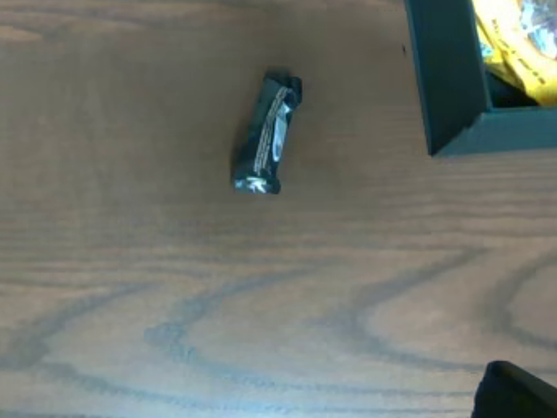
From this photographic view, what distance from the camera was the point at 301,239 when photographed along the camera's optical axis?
0.348m

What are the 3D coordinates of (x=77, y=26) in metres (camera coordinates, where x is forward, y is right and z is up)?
(0.365, -0.144, 0.131)

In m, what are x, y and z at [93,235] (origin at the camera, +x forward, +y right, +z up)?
(0.338, -0.121, -0.018)

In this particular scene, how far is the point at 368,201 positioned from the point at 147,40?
19.0cm

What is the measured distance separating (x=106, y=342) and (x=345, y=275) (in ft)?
0.515

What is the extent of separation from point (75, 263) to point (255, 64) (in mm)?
182

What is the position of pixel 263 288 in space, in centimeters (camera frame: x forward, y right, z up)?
(34.0, -1.0, -5.0)

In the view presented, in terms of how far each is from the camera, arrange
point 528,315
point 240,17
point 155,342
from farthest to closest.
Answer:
point 240,17 > point 528,315 > point 155,342

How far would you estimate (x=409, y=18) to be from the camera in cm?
38.2

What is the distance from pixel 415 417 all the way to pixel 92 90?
29.9cm

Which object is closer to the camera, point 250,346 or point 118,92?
point 250,346

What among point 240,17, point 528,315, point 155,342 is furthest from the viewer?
point 240,17

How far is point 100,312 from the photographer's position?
32.9 cm

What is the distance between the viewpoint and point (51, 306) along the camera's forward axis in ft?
1.074

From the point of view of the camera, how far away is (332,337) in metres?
0.338

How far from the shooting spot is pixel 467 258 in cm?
35.4

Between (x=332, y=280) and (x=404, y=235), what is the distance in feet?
0.181

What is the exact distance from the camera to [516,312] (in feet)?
1.146

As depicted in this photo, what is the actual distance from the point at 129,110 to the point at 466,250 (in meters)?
0.242

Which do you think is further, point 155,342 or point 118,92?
point 118,92

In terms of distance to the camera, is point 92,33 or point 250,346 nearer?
point 250,346

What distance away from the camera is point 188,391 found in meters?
0.324

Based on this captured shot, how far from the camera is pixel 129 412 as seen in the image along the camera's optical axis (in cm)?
31.9
